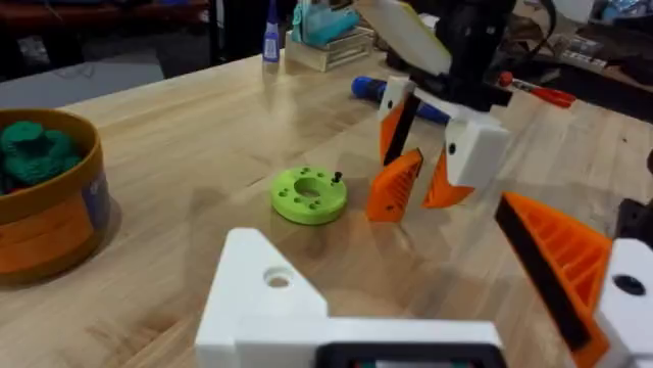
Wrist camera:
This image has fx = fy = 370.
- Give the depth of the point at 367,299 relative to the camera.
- 34.4 cm
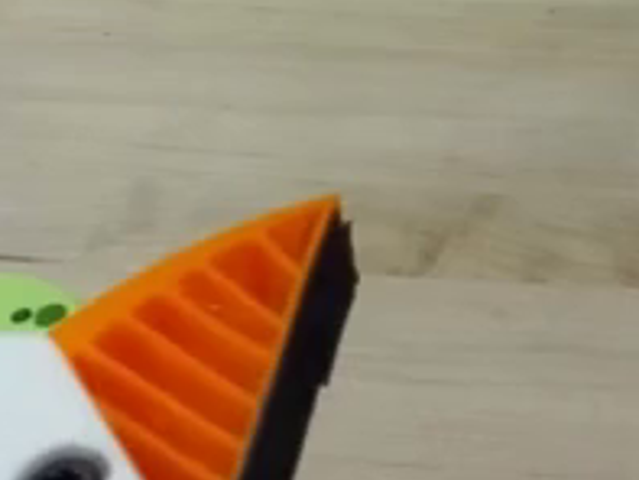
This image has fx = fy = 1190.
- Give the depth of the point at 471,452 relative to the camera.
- 35.6 cm
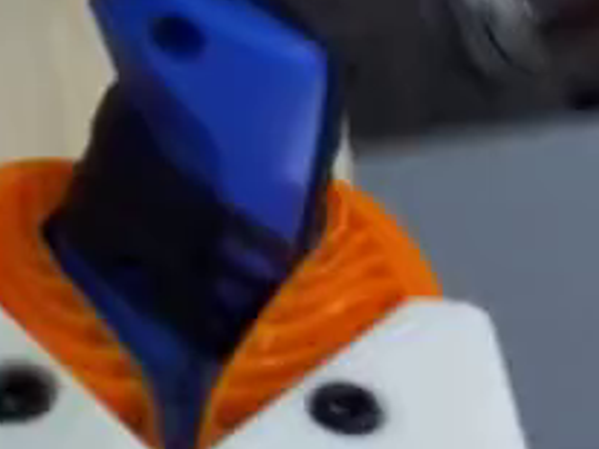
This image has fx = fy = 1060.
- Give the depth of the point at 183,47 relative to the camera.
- 16.4 cm
